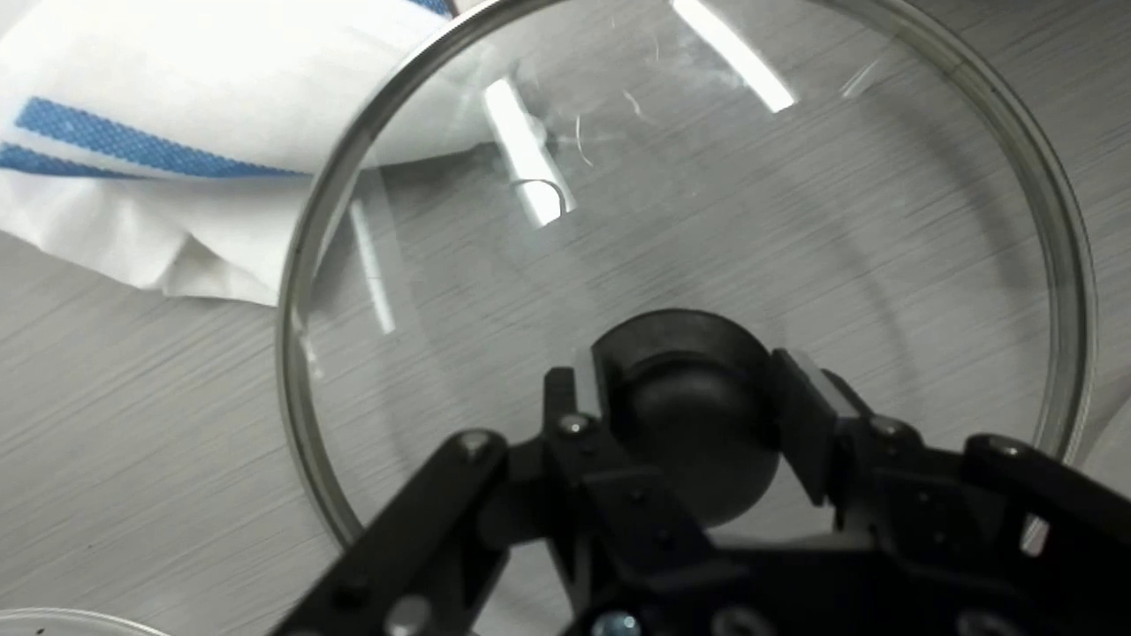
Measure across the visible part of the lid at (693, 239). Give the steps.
Actual size ≈ 23.9 cm
Edge pixels: (284, 287), (1072, 195)
Apparent size = √((1072 - 284)² + (287 - 195)²) = 793 px
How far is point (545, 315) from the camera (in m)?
0.26
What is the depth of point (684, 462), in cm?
15.3
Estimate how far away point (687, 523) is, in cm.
9.3
